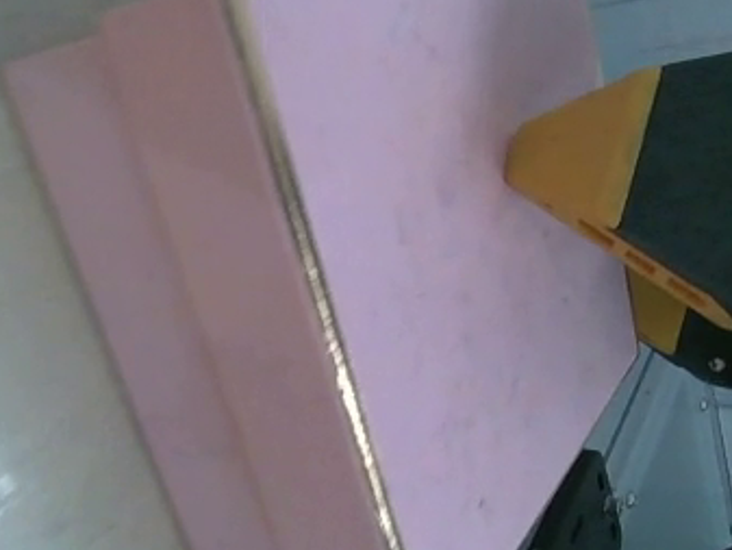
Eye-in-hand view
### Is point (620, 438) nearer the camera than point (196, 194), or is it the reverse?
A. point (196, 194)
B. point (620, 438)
A

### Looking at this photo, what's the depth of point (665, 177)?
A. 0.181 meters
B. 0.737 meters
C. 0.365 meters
A

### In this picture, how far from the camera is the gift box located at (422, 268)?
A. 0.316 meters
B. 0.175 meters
B

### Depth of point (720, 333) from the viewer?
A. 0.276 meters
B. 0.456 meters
A

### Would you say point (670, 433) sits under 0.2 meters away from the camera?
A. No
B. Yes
A

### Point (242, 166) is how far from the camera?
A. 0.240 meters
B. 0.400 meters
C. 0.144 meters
C

